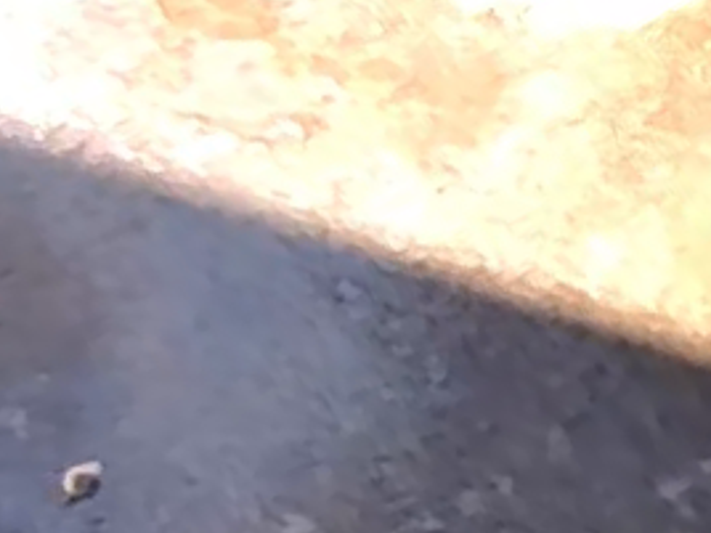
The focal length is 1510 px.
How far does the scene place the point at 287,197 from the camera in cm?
124.9

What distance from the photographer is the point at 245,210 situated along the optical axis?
4.098ft

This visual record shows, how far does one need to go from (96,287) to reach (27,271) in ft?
0.22

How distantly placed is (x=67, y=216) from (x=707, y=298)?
20.59 inches

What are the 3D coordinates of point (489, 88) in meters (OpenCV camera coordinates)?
(0.116, -0.154, 1.310)

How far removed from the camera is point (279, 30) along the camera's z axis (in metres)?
1.42

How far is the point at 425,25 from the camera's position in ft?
4.58

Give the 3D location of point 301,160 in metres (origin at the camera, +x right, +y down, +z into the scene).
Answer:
(-0.046, -0.090, 1.278)

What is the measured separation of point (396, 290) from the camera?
1166 millimetres

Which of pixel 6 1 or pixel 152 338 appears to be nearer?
pixel 152 338

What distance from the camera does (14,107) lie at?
1.40 metres

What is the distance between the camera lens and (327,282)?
3.852 feet

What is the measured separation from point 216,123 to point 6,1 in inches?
12.50

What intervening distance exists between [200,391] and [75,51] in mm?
487

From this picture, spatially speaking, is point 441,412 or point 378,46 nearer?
point 441,412

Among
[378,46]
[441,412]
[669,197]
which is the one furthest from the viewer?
[378,46]

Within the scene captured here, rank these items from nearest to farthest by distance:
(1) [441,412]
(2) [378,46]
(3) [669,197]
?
(1) [441,412] < (3) [669,197] < (2) [378,46]

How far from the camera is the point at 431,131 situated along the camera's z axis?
1.28 m

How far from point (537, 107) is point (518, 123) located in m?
0.02

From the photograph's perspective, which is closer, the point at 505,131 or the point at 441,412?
the point at 441,412

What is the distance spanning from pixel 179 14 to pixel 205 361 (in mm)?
468

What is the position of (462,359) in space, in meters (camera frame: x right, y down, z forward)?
(0.078, 0.068, 1.106)

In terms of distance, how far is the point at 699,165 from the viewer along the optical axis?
1226 millimetres
